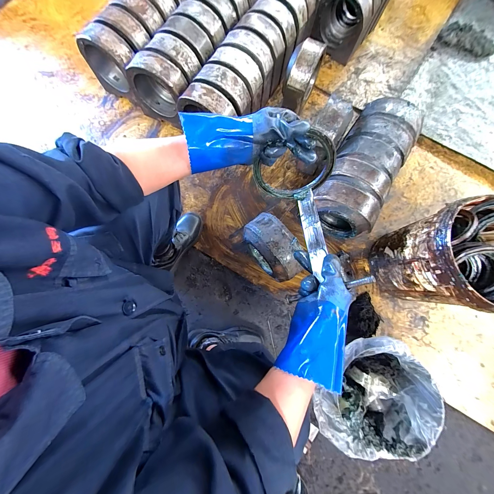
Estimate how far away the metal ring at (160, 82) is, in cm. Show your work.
Edges: (163, 56), (147, 114)
True span ≈ 23.6 cm
Span in the image = √((163 − 147)² + (114 − 56)²) = 60 px
Focal length ≈ 210 px
Distance from the camera = focal length × true span / span in the image = 210 × 23.6 / 60 = 82.6 cm
